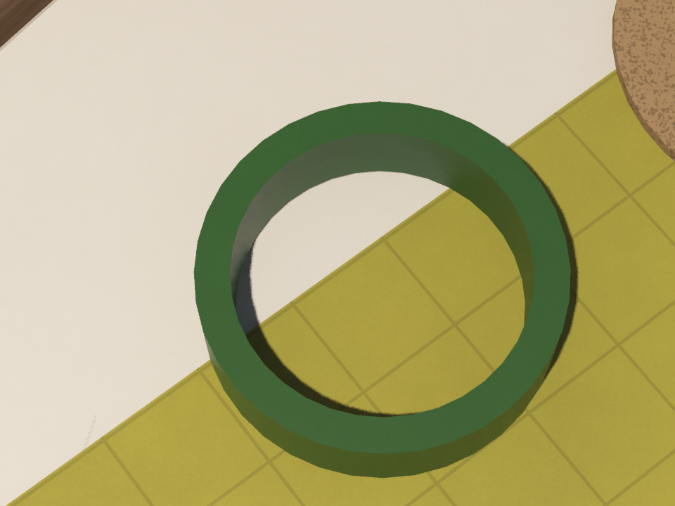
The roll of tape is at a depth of 45.0 cm.
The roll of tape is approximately 9.3 cm in width.
